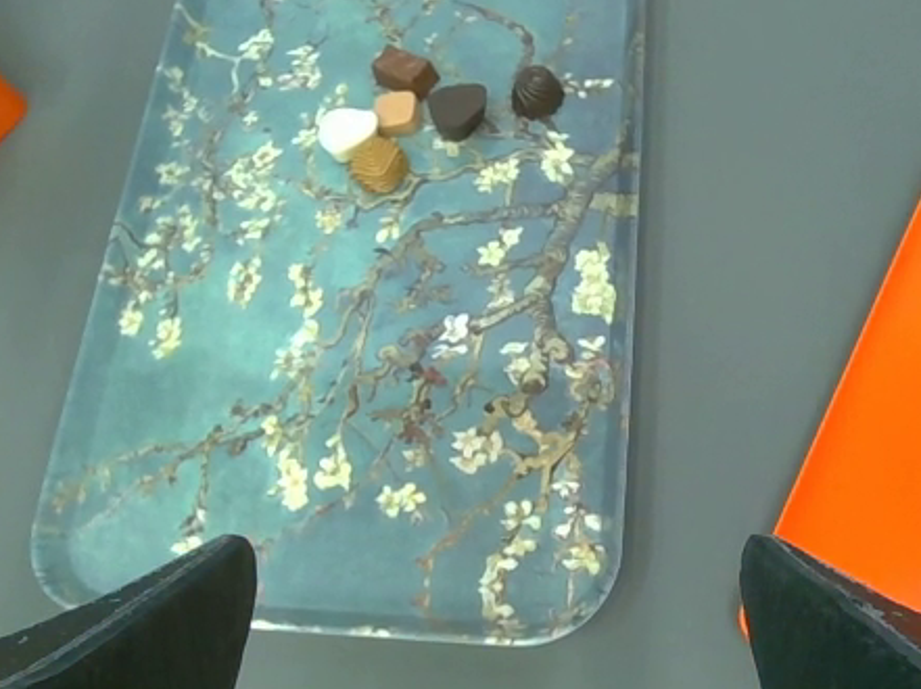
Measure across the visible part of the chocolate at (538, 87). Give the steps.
Actual size ≈ 2.8 cm
Endpoints: (538, 65), (538, 117)
Size in the image = 117 − 65 = 52 px
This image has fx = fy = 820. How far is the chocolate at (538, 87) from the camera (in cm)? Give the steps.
Distance = focal length × actual size / size in the image = 820 × 2.8 / 52 = 44.2 cm
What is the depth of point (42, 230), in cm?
51.8
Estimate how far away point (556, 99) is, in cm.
45.9
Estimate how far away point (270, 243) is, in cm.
47.0
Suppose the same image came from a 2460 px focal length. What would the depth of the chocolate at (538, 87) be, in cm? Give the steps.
Distance = focal length × actual size / size in the image = 2460 × 2.8 / 52 = 132.5 cm
